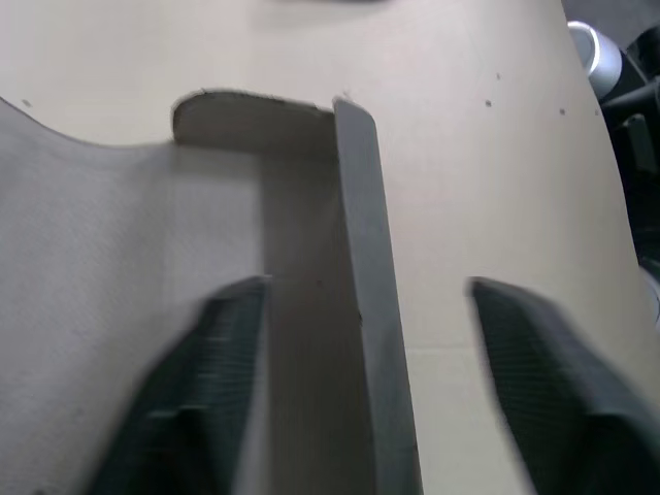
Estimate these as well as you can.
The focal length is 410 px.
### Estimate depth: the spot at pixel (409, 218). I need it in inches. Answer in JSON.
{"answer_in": 5.2}

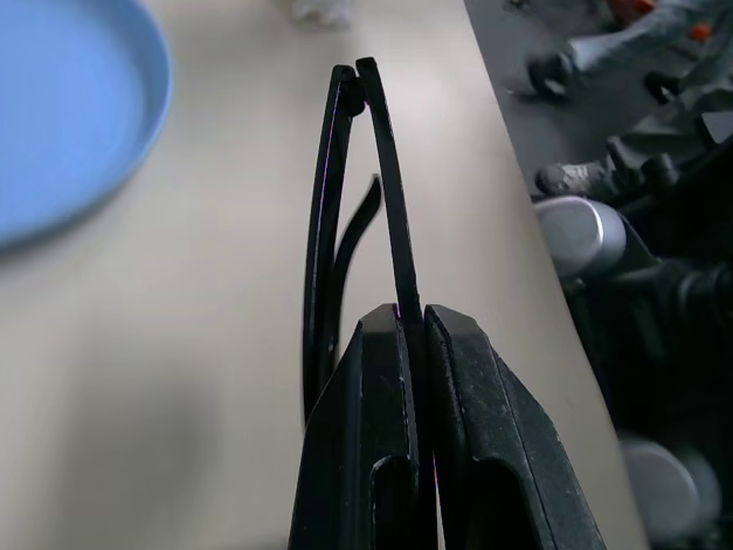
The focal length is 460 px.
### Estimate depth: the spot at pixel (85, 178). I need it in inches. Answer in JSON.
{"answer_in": 8.1}

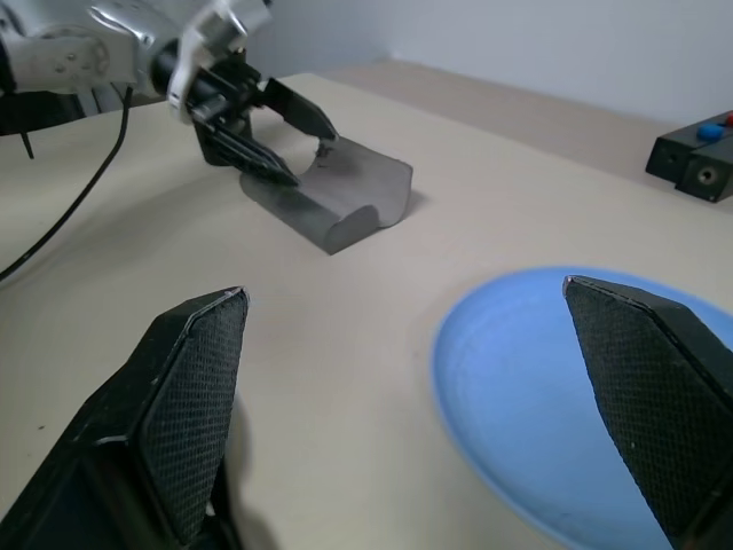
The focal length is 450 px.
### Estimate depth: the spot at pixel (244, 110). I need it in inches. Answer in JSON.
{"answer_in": 14.9}

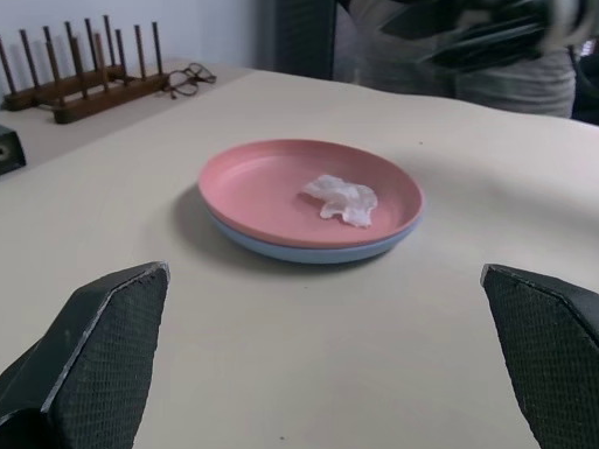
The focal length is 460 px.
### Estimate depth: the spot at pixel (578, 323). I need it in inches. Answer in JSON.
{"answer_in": 2.8}

